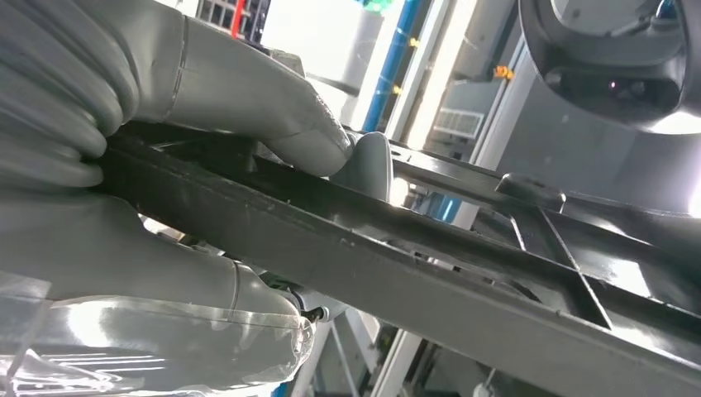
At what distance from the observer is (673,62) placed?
0.219 m

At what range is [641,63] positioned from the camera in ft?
0.761

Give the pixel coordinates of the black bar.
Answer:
[463,281]

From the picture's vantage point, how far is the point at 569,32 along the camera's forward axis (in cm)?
26.6
